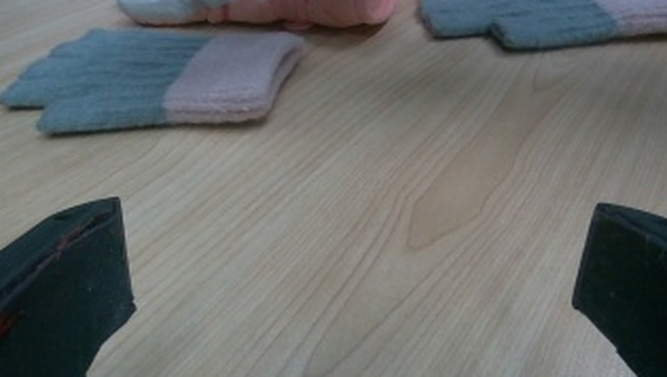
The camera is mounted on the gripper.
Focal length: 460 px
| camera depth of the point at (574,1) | 291 millimetres |
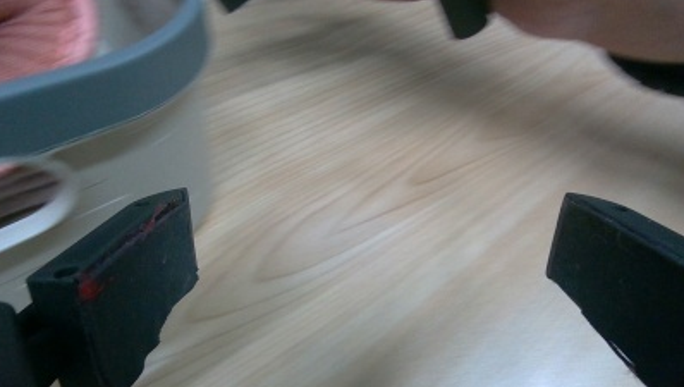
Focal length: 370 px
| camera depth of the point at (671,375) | 64 millimetres |
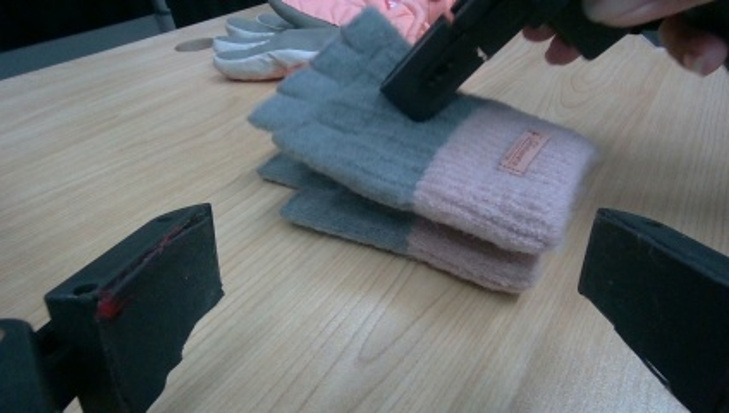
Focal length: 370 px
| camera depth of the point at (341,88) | 190 millimetres |
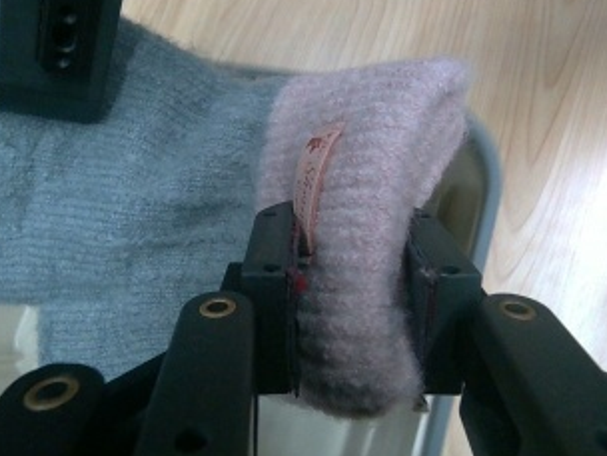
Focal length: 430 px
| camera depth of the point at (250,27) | 312 millimetres |
